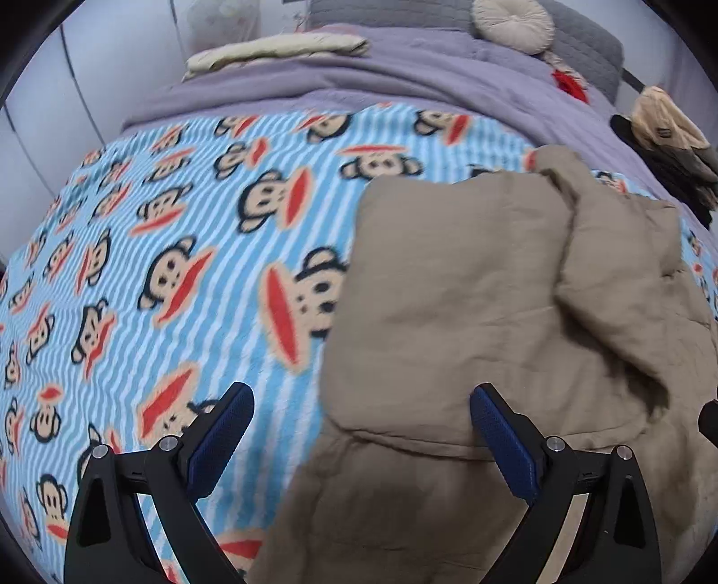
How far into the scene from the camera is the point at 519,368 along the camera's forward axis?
12.4 cm

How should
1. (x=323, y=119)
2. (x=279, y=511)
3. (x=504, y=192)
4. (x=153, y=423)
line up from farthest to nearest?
(x=323, y=119) → (x=504, y=192) → (x=153, y=423) → (x=279, y=511)

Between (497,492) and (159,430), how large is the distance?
0.20 meters

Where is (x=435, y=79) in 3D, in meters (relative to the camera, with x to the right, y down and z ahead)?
(0.124, -0.381, 0.336)

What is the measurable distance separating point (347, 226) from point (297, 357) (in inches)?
4.26

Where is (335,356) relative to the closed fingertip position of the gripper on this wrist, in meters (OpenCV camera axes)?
(-0.013, -0.011, 0.002)

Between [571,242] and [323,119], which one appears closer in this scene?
[571,242]

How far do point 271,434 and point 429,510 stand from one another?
0.09 metres

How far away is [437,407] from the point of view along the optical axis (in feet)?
0.39

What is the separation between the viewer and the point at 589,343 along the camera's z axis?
12.9 centimetres

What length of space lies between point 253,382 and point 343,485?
78mm

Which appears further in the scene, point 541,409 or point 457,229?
point 457,229

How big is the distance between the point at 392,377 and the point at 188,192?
10.95 inches

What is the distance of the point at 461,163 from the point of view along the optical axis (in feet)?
0.83

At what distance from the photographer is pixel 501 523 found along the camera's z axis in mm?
95

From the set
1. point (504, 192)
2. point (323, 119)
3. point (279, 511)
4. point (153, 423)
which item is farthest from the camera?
point (323, 119)

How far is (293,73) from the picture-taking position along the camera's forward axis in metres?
0.37

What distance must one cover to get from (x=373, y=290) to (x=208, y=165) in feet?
0.89

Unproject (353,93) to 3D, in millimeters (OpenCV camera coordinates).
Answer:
(-13, -341, 347)

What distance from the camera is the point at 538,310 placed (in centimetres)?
13.7

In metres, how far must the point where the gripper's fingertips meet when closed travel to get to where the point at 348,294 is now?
0.04

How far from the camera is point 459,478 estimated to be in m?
0.11

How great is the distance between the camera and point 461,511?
3.97 inches

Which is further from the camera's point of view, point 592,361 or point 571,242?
point 571,242

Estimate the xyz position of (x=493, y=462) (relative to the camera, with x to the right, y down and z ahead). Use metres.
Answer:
(0.067, 0.079, 0.112)

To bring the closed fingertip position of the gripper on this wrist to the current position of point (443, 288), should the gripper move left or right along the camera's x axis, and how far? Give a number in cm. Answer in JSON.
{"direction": "right", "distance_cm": 4.3}

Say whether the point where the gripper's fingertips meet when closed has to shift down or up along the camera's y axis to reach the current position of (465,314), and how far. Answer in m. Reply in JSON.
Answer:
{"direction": "up", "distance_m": 0.031}
